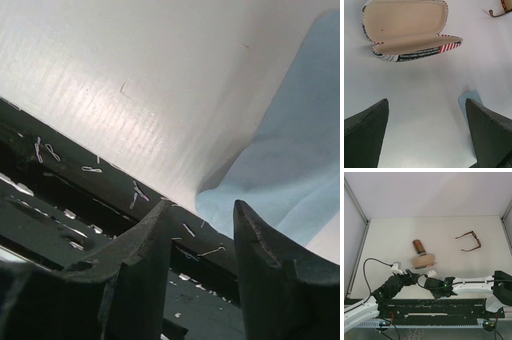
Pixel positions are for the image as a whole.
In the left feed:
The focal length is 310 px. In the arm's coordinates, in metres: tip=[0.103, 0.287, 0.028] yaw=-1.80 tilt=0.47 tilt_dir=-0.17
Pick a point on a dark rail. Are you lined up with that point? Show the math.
Dark rail: at (9, 177)
Spot straight below the gripper: (203, 183)
Error right in the picture ~ -0.110 m
Error up in the picture ~ 0.003 m
Picture right, in the arm's axes = (cos(yaw), sin(yaw)) = (cos(-1.80), sin(-1.80)) = (-0.227, -0.974)
Picture up, in the arm's axes = (-sin(yaw), cos(yaw)) = (0.974, -0.227)
Move = error right * picture right + error up * picture up = -0.110 * (-0.227, -0.974) + 0.003 * (0.974, -0.227) = (0.028, 0.106) m
Goal = tip + move = (0.103, 0.287) + (0.028, 0.106) = (0.131, 0.393) m
Length of the move = sqrt(0.028**2 + 0.106**2) = 0.110 m
Lined up (within 0.02 m)? 0.110 >= 0.02, so no
